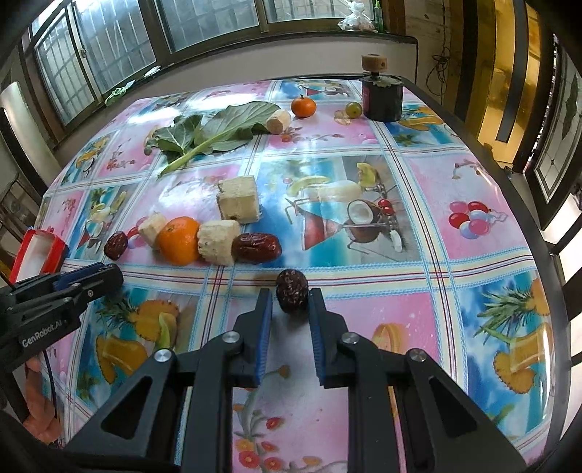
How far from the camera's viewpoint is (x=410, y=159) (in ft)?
0.607

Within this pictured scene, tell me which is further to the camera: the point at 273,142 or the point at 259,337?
the point at 273,142

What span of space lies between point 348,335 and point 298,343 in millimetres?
43

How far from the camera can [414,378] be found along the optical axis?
5.3 centimetres

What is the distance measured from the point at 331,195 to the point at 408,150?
0.360 feet

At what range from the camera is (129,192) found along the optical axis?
23.0 centimetres

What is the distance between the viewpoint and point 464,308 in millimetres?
101

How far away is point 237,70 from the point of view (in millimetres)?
847

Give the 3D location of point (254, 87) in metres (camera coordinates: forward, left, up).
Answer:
(0.323, 0.059, 0.265)

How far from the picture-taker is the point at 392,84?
20.0cm

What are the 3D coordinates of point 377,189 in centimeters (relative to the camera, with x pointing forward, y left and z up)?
(16.8, -7.2, 4.1)

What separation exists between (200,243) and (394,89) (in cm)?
27.0

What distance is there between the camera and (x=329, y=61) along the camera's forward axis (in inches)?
31.85

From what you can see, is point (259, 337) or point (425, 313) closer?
point (259, 337)

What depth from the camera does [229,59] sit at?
0.798m

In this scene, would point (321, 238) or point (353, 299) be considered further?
point (321, 238)

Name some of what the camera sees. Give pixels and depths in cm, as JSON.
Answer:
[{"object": "large orange", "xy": [179, 240], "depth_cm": 13.5}]

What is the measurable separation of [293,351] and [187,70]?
1.281 metres
